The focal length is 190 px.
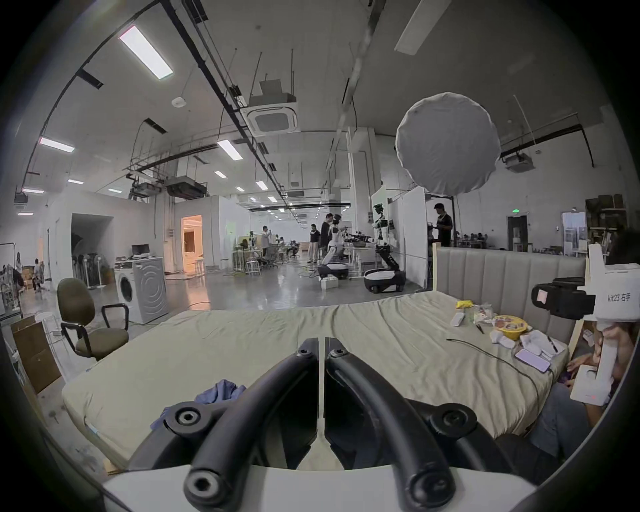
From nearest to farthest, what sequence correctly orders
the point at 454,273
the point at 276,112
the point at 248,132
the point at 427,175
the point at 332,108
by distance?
the point at 454,273, the point at 427,175, the point at 276,112, the point at 248,132, the point at 332,108

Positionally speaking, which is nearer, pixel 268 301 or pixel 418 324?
pixel 418 324

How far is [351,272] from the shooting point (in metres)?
4.821

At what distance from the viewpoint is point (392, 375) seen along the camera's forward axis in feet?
1.671

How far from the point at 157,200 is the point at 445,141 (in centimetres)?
865.0

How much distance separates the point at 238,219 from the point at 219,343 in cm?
744.9

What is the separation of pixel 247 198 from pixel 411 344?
8.277 meters

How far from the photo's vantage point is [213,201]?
252.12 inches

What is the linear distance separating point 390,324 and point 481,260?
670mm

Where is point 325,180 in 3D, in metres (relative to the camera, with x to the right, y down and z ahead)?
(0.234, -3.410, 7.996)

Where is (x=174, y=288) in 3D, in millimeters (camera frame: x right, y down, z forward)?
(-3793, 825, 3978)

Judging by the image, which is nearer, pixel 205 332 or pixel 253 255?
pixel 205 332

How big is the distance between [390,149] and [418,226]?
16.906ft

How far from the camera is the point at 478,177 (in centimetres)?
104.8

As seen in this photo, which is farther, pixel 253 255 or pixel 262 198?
pixel 262 198

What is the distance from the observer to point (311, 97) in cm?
425.1

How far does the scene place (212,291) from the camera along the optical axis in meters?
3.766

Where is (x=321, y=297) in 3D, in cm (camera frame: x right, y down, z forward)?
(1.6, 69.1, 315.8)

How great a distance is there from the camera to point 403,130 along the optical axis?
1.076 m

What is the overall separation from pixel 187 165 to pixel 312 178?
530.3 cm

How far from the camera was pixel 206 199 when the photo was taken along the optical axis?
640.3cm

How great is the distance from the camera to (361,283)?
12.421ft

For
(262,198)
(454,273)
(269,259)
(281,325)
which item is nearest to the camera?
(281,325)
